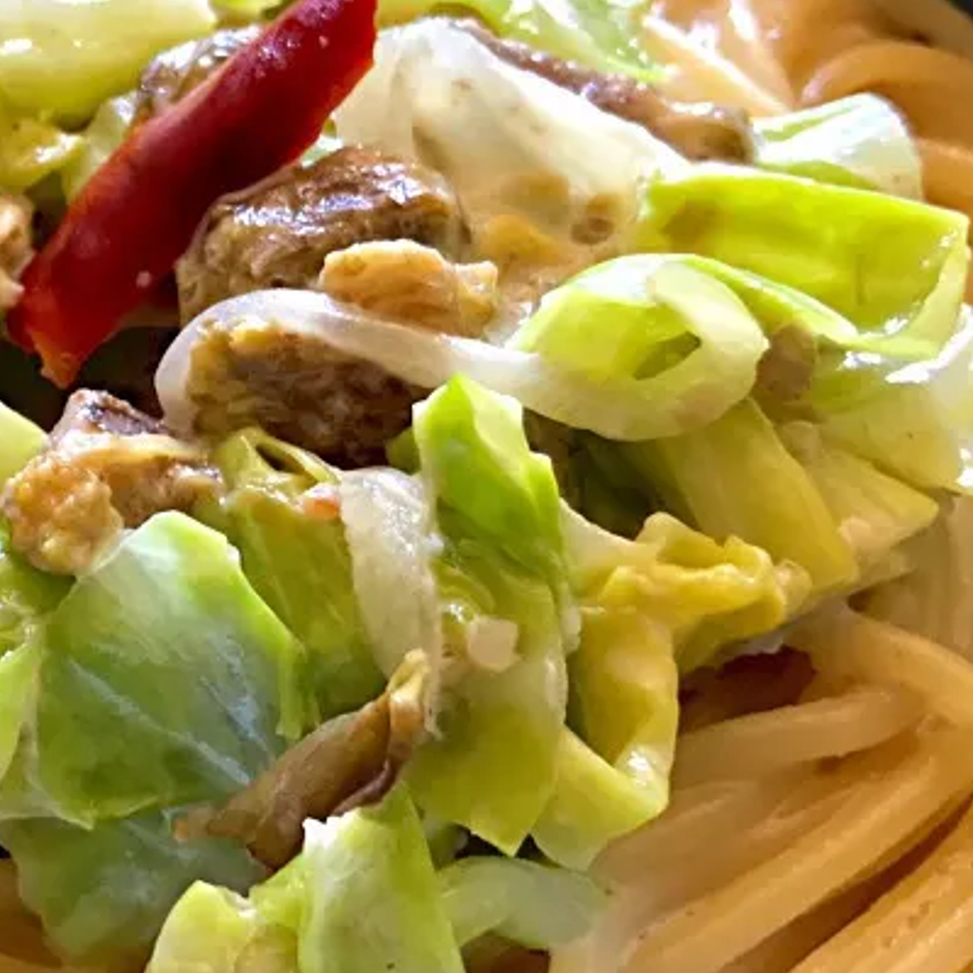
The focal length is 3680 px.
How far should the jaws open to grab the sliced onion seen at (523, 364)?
0.008 metres
